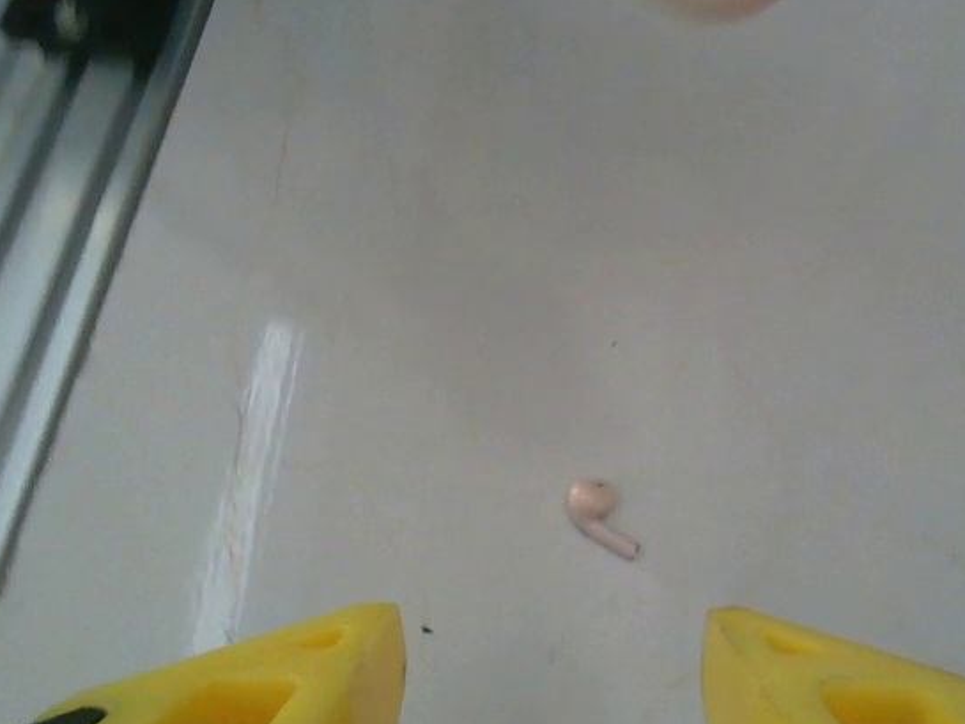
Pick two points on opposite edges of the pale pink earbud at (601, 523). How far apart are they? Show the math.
Physical span ≈ 2.7 cm
Edges: (582, 479), (613, 551)
Apparent span = sqrt((613 - 582)^2 + (551 - 479)^2) = 78 px
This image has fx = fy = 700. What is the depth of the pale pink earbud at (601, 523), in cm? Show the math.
Depth = focal length * physical span / apparent span = 700 * 2.7 / 78 = 24.2 cm
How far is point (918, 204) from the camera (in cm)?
30.6
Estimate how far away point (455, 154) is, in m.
0.308
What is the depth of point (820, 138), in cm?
31.8
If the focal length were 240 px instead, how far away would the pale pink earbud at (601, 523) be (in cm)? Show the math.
Depth = focal length * physical span / apparent span = 240 * 2.7 / 78 = 8.3 cm
